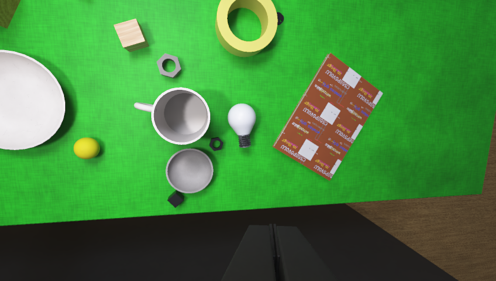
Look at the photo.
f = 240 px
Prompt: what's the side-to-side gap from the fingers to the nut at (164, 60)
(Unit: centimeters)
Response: Looks like 17.5 cm to the left.

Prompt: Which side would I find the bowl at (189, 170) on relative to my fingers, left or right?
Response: Left, judging by the image.

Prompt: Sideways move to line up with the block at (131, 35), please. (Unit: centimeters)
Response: For the block at (131, 35): 21.7 cm to the left.

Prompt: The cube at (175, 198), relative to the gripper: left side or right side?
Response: Left, that's it.

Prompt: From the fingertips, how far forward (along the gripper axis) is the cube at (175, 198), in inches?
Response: Something like 12.7 in.

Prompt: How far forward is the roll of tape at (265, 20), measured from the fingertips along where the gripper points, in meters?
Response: 0.415 m in the pointing direction.

